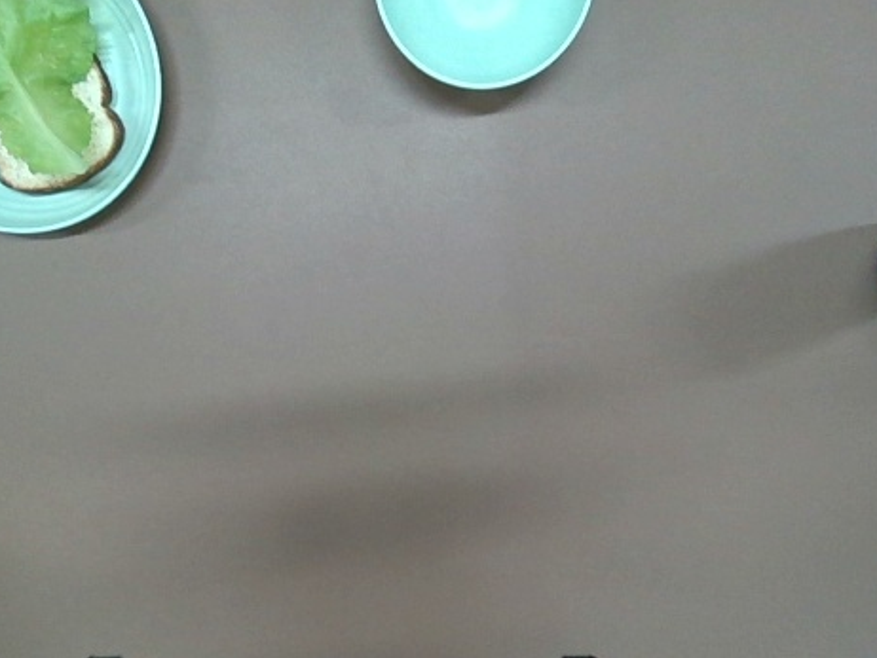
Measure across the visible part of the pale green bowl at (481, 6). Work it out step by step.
Physical size ≈ 12.8 cm
Edge pixels: (378, 10), (587, 10)
Size in the image = 587 - 378 = 209 px
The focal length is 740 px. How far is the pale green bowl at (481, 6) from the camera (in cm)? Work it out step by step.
Distance = focal length · physical size / size in the image = 740 · 12.8 / 209 = 45.3 cm
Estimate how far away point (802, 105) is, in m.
0.511
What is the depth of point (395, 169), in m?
0.516
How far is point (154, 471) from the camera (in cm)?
55.8
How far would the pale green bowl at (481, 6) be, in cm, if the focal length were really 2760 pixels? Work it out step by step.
Distance = focal length · physical size / size in the image = 2760 · 12.8 / 209 = 169.0 cm
